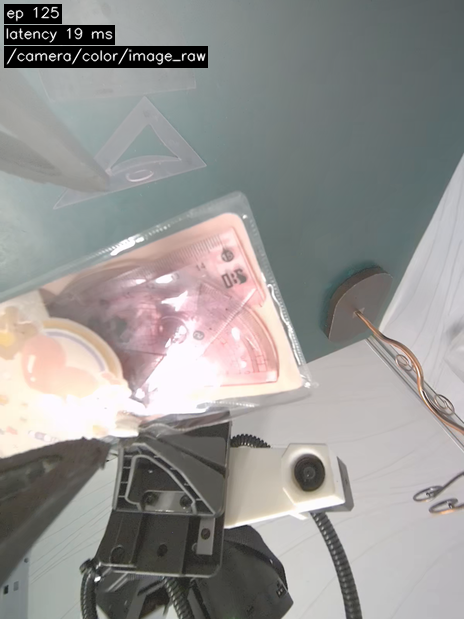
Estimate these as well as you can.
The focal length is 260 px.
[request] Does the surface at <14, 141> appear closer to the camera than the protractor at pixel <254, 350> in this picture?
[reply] Yes
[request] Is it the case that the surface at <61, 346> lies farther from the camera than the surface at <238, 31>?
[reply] No
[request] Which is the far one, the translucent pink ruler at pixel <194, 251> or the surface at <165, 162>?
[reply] surface at <165, 162>
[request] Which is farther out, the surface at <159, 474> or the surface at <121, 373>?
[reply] surface at <159, 474>
